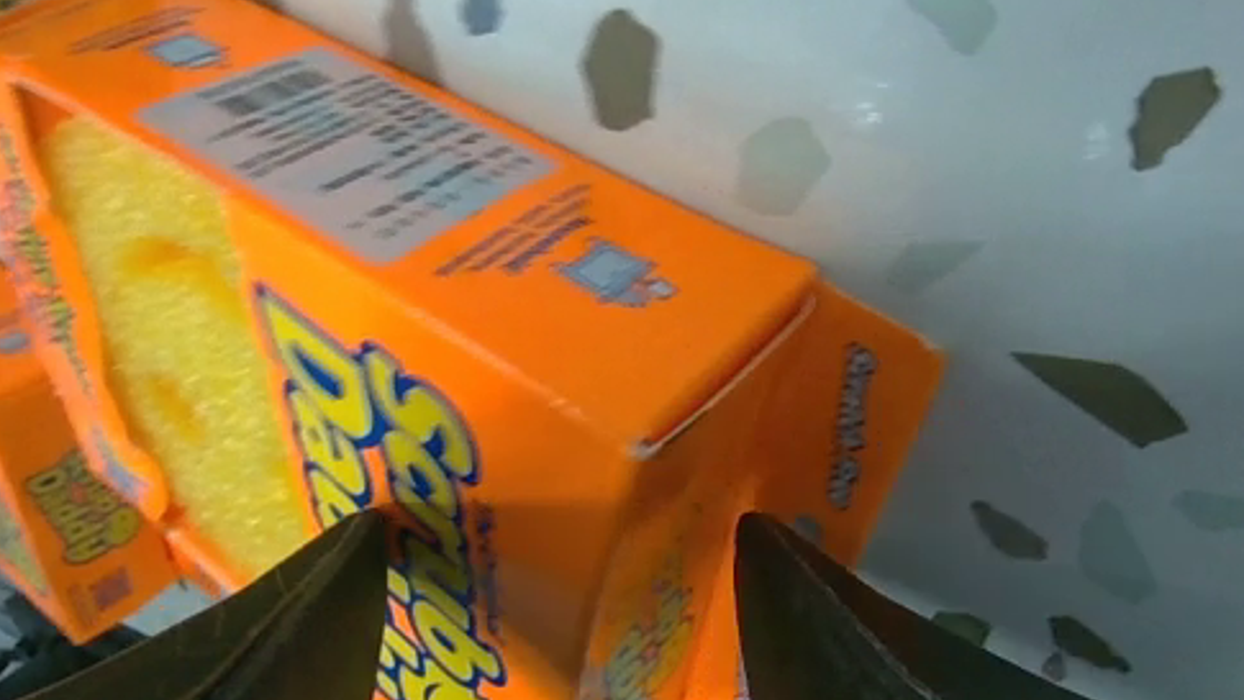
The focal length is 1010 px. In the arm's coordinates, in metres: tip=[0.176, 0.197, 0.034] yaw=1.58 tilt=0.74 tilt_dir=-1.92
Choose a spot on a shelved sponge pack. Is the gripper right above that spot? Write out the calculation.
Shelved sponge pack: pixel (319, 285)
Going straight down, the gripper lands at: (559, 537)
Offset right in the picture: about -0.022 m
Offset up in the picture: about 0.042 m
Picture right, in the arm's axes = (cos(yaw), sin(yaw)) = (cos(1.58), sin(1.58)) = (-0.009, 1.000)
Picture up, in the arm's axes = (-sin(yaw), cos(yaw)) = (-1.000, -0.009)
Move = offset right * picture right + offset up * picture up = -0.022 * (-0.009, 1.000) + 0.042 * (-1.000, -0.009) = (-0.042, -0.022) m
New position = tip + move = (0.176, 0.197) + (-0.042, -0.022) = (0.134, 0.175) m
Distance to move = sqrt((-0.042)^2 + (-0.022)^2) = 0.047 m
Lined up (within 0.02 m)? 0.047 >= 0.02, so no
